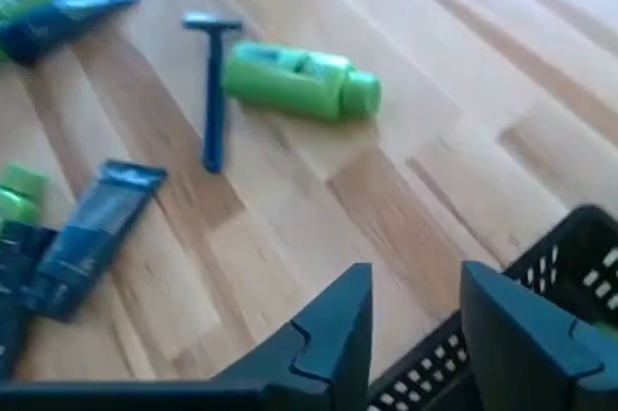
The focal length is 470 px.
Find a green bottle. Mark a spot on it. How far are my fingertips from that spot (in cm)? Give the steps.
Where the fingertips would meet: at (424, 276), depth ≈ 10.9 cm
Green bottle: at (309, 83), depth ≈ 26.8 cm
Forward = object depth - fingertip depth = 26.8 - 10.9 = 15.9 cm
Right of the fingertips ≈ -5.0 cm
Down from the fingertips ≈ -8.3 cm
Distance = √(forward² + right² + down²) = √(15.9² + (-5.0)² + (-8.3)²) = 18.6 cm
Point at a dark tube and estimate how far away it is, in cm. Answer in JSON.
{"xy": [60, 21], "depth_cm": 34.5}
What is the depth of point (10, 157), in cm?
32.1
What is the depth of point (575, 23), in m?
0.282
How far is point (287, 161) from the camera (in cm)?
28.0
